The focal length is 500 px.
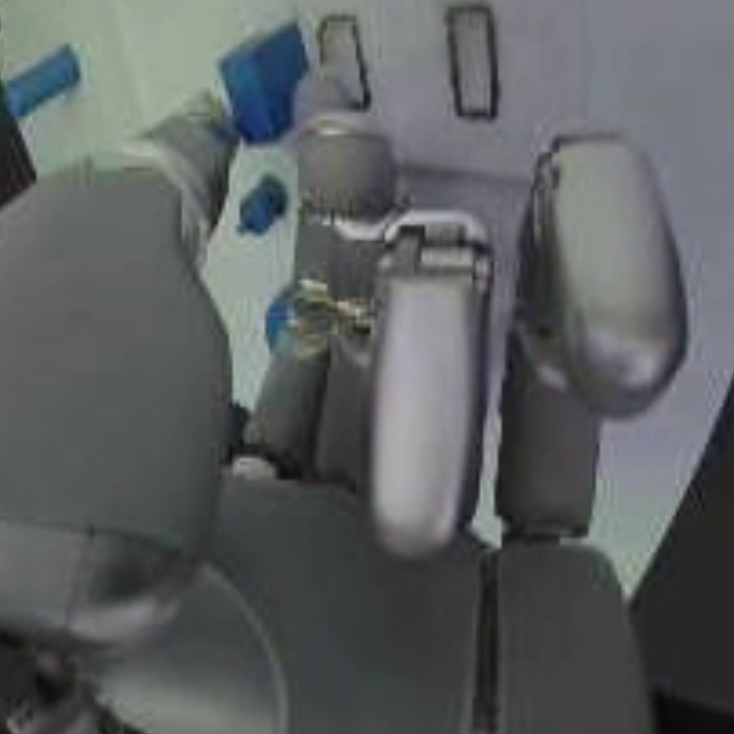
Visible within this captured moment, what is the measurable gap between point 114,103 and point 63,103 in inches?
1.91

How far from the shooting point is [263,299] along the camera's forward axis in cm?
22.1

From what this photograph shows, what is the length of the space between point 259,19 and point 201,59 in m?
0.033

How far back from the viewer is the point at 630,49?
0.314 ft

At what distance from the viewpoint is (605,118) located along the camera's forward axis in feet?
0.353

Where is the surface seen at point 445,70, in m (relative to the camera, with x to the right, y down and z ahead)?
(0.022, -0.056, 0.113)

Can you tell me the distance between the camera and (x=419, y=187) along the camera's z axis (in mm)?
143

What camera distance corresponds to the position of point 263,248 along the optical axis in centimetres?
20.0

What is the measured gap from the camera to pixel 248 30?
13.2 centimetres

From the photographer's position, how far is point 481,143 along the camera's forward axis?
0.398ft

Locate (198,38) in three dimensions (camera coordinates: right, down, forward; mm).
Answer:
(-55, -88, 142)

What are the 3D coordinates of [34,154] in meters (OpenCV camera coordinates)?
(-0.204, -0.098, 0.242)

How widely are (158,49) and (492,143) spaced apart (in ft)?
0.410

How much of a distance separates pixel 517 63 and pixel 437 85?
0.070 feet

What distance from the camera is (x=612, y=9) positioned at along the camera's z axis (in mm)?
92

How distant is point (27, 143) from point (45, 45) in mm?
77

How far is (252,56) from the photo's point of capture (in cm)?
11.2

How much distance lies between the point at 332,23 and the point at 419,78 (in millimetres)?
26
